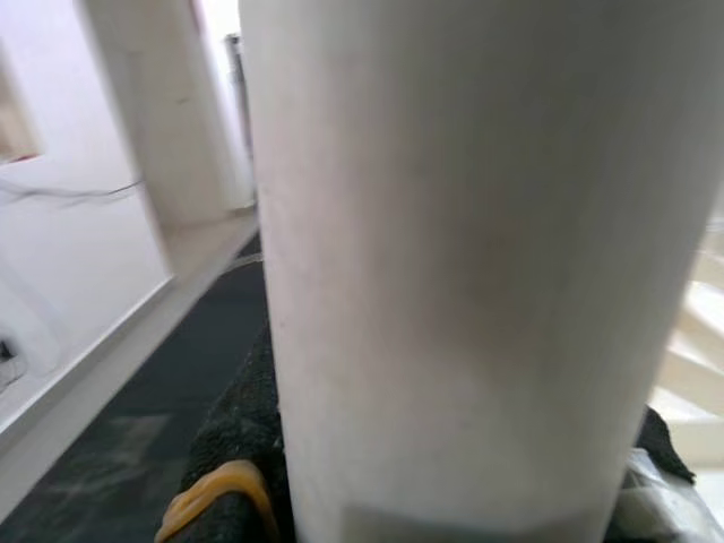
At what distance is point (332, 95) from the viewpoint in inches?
1.73

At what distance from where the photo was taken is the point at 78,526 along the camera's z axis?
0.33 m

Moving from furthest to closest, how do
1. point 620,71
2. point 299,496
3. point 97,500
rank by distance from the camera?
1. point 97,500
2. point 299,496
3. point 620,71

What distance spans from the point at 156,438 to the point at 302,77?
1.434 ft

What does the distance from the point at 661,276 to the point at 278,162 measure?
0.04 metres

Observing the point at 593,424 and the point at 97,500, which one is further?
the point at 97,500

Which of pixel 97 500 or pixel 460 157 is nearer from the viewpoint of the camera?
pixel 460 157

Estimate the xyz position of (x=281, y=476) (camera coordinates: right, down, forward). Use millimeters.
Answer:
(-12, 28, 63)

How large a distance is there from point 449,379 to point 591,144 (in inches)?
1.08

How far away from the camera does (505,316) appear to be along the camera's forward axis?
4.7 centimetres

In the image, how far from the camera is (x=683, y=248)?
1.95 inches

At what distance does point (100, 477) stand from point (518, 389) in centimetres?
42.4

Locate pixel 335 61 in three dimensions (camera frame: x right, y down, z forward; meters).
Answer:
(-0.003, -0.020, 0.043)

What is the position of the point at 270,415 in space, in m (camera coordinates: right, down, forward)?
(-0.014, 0.021, 0.065)

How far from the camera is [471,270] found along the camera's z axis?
4.6cm

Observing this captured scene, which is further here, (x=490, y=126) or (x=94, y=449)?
(x=94, y=449)

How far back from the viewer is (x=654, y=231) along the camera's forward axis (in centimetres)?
4.6

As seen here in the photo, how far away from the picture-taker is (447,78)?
0.04m

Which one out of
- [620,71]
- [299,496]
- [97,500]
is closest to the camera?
[620,71]

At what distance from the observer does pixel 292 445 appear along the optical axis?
6.1 cm

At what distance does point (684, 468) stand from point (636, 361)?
2.6 cm

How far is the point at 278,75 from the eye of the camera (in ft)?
0.15
